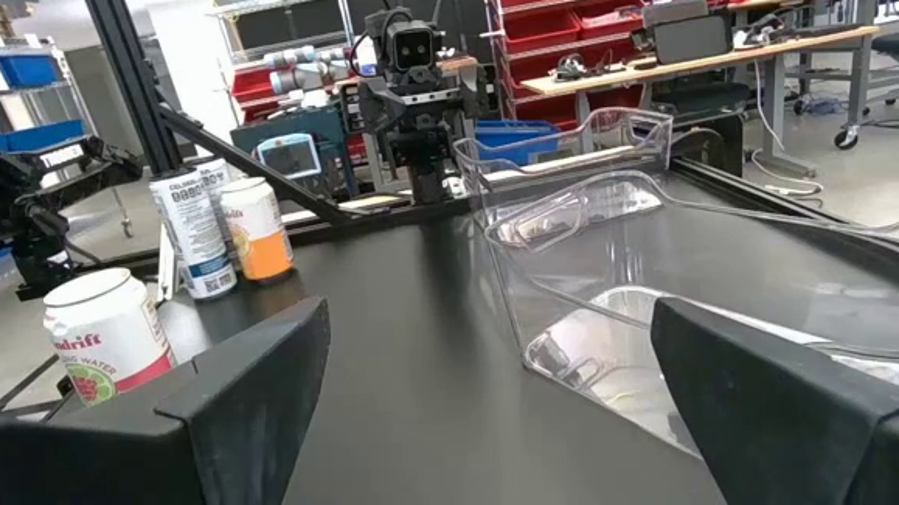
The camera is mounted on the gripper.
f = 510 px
- the red-pink raspberry lime soda can at (103, 320) L/R of the jaws: left
- vertical error from the gripper axis to the red-pink raspberry lime soda can at (103, 320), wrist view (inches): down: 4.7
- the red-pink raspberry lime soda can at (103, 320) forward distance from tips along the gripper's axis (inches): 7.7
